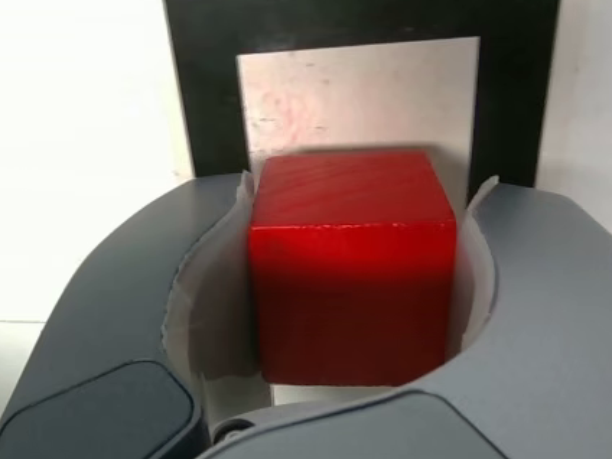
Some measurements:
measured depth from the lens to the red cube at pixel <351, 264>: 11.5 centimetres
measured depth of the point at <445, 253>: 11.4 centimetres
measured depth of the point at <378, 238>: 11.3 centimetres
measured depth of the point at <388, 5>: 14.2 centimetres
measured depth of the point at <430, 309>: 11.8 centimetres
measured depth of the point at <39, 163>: 17.1 centimetres
